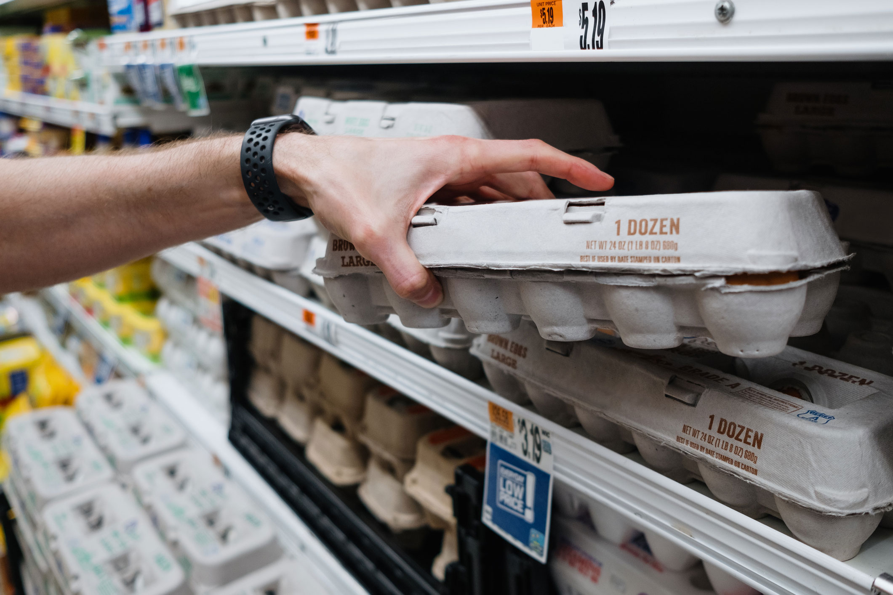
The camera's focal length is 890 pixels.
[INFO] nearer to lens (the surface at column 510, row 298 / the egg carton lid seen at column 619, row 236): the egg carton lid seen at column 619, row 236
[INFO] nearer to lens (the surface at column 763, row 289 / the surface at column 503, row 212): the surface at column 763, row 289
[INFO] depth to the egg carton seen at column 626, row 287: 18 in
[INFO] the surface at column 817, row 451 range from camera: 18 in
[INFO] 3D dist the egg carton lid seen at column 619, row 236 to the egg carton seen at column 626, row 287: 1 in
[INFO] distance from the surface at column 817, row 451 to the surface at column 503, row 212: 8 in
